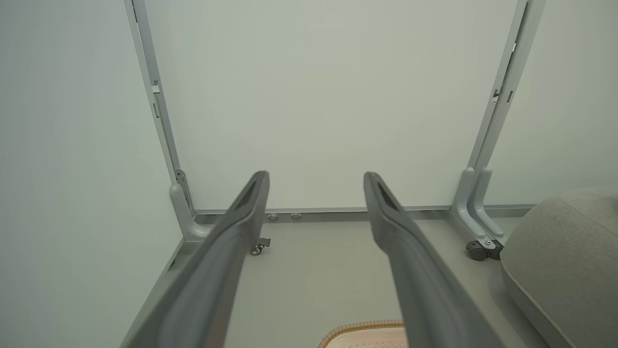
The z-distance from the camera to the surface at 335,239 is 79.6 centimetres.
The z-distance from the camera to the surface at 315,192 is 79.4 centimetres.
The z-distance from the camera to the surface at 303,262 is 71.5 centimetres.
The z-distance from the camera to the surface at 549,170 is 81.1 centimetres.
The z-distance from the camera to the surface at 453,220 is 87.6 centimetres.
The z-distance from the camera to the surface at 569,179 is 83.3 centimetres.
